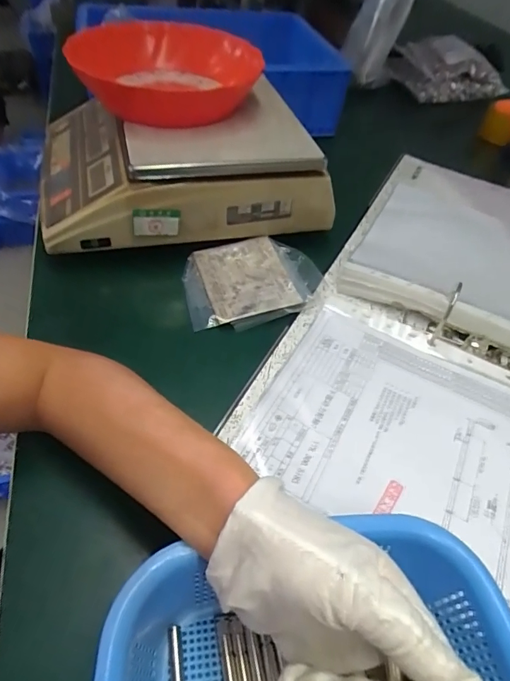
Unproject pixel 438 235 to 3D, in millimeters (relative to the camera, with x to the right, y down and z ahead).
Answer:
(223, -128, 532)

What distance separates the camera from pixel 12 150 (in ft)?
4.241

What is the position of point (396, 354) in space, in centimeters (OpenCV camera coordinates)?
(13.7, 1.4, 42.4)

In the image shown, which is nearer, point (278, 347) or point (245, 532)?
point (245, 532)

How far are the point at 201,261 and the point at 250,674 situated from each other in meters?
0.358

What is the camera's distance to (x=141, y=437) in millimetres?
253

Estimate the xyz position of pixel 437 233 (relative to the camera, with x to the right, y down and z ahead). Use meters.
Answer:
(0.223, -0.131, 0.534)

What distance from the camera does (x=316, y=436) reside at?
35.5cm

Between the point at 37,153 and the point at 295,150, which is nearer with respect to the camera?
the point at 295,150

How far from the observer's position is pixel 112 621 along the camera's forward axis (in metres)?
0.207

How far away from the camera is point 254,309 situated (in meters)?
0.436

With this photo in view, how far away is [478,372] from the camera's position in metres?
0.416

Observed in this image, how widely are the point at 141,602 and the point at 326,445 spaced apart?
18.1 centimetres

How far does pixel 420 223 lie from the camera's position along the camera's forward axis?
547 mm

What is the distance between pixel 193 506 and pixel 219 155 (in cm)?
33.4

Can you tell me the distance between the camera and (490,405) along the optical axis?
1.290 ft

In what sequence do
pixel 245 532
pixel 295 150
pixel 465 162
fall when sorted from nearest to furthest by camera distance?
pixel 245 532, pixel 295 150, pixel 465 162

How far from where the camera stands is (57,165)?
48.3 centimetres

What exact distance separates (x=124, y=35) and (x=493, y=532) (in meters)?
0.589

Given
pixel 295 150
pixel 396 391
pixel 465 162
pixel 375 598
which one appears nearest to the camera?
pixel 375 598

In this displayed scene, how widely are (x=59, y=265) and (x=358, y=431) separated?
0.343 m

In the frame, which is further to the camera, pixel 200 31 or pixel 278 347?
pixel 200 31

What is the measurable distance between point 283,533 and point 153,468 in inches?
3.63
